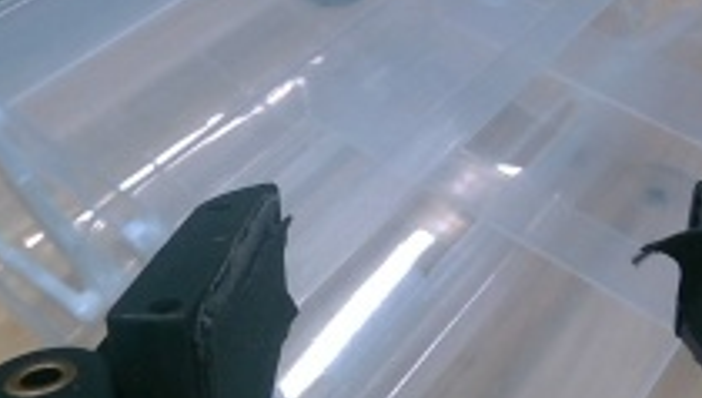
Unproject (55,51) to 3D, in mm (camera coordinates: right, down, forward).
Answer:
(-93, -46, 245)

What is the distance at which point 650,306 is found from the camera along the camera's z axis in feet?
1.177

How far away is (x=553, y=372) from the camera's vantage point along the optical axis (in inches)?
13.31

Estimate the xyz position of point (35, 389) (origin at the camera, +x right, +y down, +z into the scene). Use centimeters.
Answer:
(-3.0, 1.9, 7.2)

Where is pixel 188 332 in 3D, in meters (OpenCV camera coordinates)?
(-0.016, 0.014, 0.075)

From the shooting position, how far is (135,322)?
7.5 centimetres

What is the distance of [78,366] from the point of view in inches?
2.93

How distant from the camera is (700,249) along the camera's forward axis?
0.097m

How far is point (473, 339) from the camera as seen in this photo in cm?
35.0

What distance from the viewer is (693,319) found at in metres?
0.100

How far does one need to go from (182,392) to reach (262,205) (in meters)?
0.033

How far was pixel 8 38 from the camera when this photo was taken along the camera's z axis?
23.6 centimetres

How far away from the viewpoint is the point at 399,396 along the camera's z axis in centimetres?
33.3
